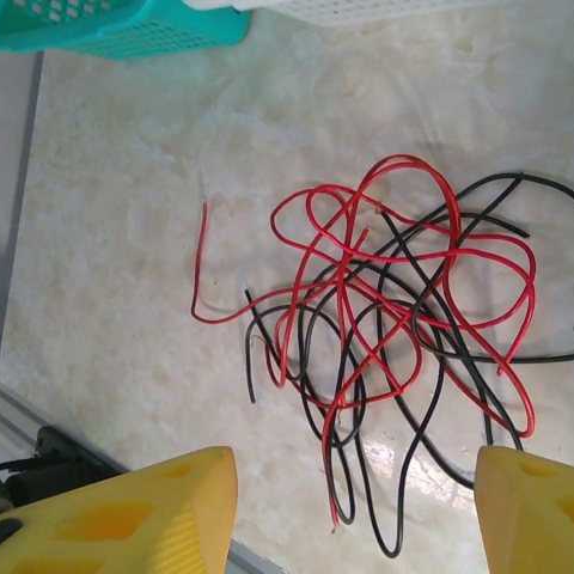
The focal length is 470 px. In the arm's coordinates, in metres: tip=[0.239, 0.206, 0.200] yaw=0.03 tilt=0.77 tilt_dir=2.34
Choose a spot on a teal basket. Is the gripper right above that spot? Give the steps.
Teal basket: at (107, 29)
Where the gripper would land: (548, 384)
Gap right in the image ≈ -0.249 m
Gap up in the image ≈ 0.235 m
Image right, in the arm's axes = (cos(yaw), sin(yaw)) = (cos(0.03), sin(0.03)) = (1.000, 0.030)
Image up, in the arm's axes = (-sin(yaw), cos(yaw)) = (-0.030, 1.000)
Move = gap right · image right + gap up · image up = -0.249 · (1.000, 0.030) + 0.235 · (-0.030, 1.000) = (-0.256, 0.228) m
Goal = tip + move = (0.239, 0.206) + (-0.256, 0.228) = (-0.017, 0.434) m
Length of the move = √((-0.256)² + 0.228²) = 0.343 m
Lined up (within 0.02 m)? 0.343 ≥ 0.02, so no
